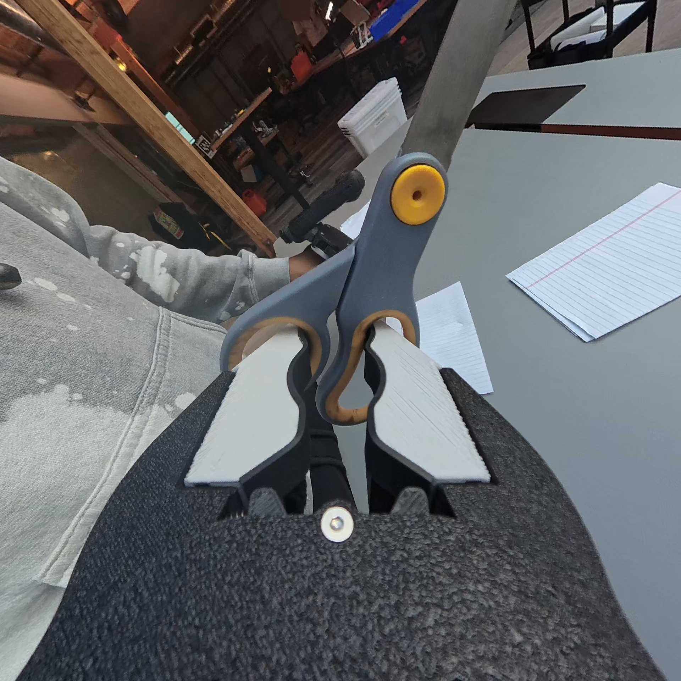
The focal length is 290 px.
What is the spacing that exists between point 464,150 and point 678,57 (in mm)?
309

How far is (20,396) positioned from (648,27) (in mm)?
2205

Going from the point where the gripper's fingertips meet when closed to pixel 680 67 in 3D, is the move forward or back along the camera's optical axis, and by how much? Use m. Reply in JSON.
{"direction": "forward", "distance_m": 0.262}

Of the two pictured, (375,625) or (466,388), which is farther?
(466,388)

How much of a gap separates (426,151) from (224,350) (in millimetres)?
101

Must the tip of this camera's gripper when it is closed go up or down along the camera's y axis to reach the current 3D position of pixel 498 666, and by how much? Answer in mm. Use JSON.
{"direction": "down", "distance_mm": 57}

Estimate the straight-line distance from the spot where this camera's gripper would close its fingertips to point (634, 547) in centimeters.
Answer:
27.5

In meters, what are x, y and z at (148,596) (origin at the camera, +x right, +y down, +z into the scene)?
(-0.029, 0.039, 0.043)

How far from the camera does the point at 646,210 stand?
0.331m

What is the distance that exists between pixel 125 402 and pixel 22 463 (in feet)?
0.207

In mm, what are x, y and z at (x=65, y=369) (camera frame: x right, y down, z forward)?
(-192, 20, 199)

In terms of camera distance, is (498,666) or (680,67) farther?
(680,67)

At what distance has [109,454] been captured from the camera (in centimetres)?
19.1

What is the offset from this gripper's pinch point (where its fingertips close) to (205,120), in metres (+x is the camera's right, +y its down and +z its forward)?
(-2.314, -3.763, 4.760)

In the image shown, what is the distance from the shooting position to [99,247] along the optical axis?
1.103ft

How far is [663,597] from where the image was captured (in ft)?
0.622

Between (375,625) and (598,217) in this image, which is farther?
(598,217)

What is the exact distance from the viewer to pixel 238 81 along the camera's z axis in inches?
183.03

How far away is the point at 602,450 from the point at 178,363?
38.7cm

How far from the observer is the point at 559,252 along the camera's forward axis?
36.7cm

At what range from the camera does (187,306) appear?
414mm

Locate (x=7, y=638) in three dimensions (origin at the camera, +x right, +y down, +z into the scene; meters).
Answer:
(-0.161, 0.144, 0.138)

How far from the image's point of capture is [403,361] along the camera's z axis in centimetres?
9.9

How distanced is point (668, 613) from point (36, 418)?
1.374ft

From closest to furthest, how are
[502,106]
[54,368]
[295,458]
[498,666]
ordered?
[498,666] < [295,458] < [54,368] < [502,106]

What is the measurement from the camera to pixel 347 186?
353mm

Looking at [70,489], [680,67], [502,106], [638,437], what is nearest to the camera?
[70,489]
